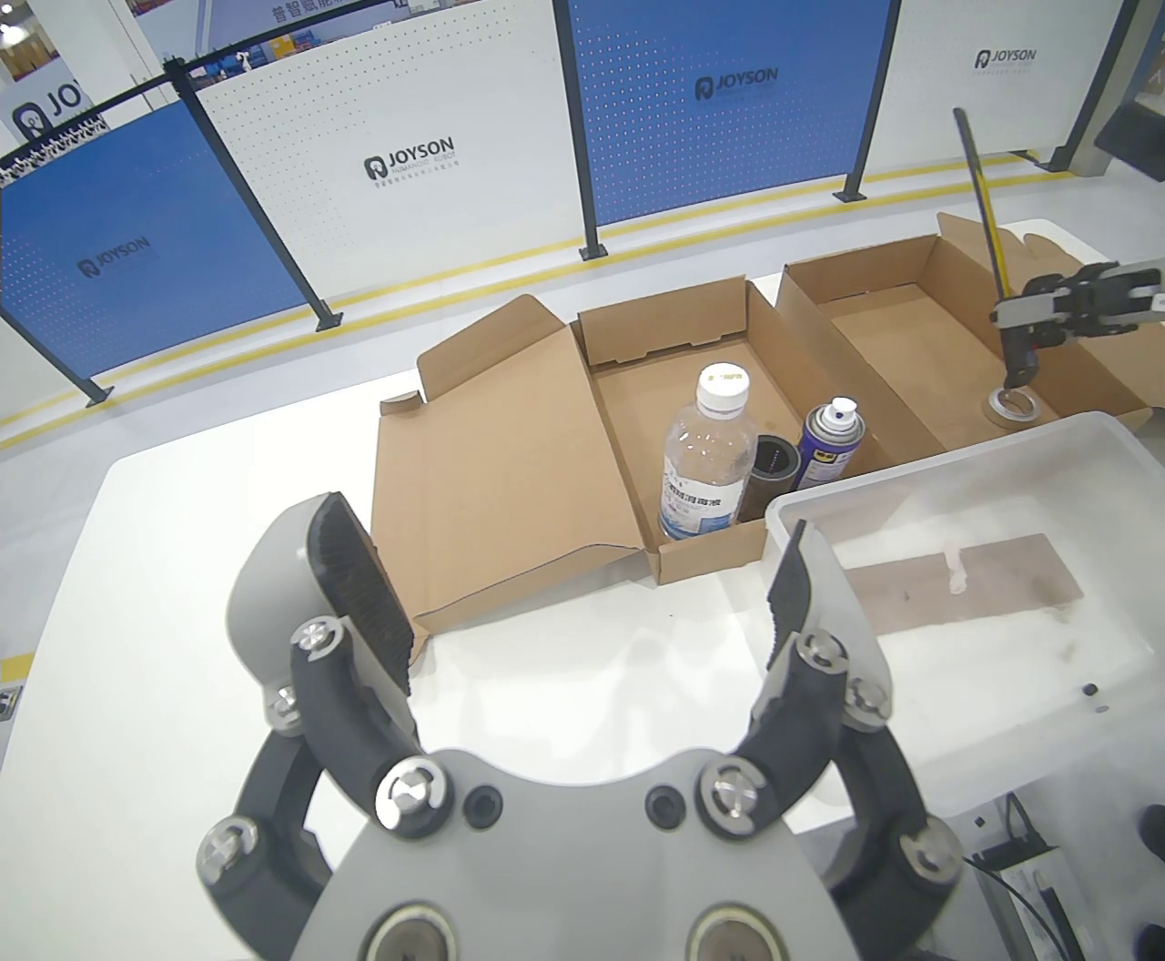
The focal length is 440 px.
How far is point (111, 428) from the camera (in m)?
2.177
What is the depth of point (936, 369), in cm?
47.6
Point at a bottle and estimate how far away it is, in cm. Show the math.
Position in the image: (710, 449)
Endpoints: (666, 447), (754, 455)
Span in pixels = sqrt((754 - 666)^2 + (455 - 447)^2) = 88 px
Real span ≈ 5.8 cm
Distance = focal length * real span / span in pixels = 440 * 5.8 / 88 = 29.0 cm
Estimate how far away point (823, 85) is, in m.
1.880
